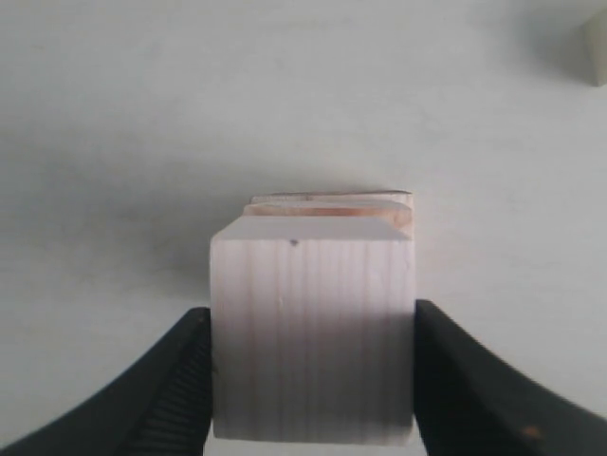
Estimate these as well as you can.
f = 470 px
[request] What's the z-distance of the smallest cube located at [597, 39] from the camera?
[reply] 274 mm.
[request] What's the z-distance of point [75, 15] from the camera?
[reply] 318 mm.
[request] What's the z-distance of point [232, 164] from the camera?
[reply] 311 mm.
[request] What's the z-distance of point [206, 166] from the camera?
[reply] 314 mm.
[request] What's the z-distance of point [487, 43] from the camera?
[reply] 286 mm.
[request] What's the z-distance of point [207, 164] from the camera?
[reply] 314 mm.
